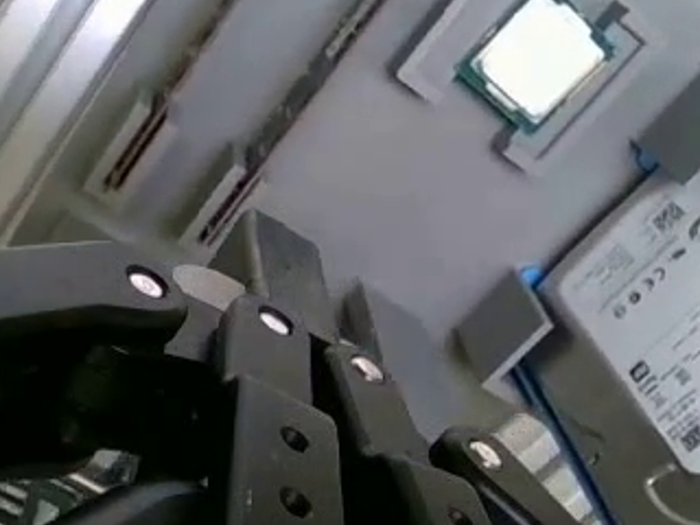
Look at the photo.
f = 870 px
the tray at (410, 230) observed depth: 12.6 in.
farther from camera (the surface at (510, 486) vs the surface at (324, 211)): The surface at (324, 211).
spatial distance the tray at (410, 230) to the surface at (445, 200): 0.6 in.
the surface at (445, 200) depth (from camera): 12.4 in.
camera-to-surface at (631, 167) distance: 12.6 in.
viewer distance to the surface at (313, 211): 12.2 in.
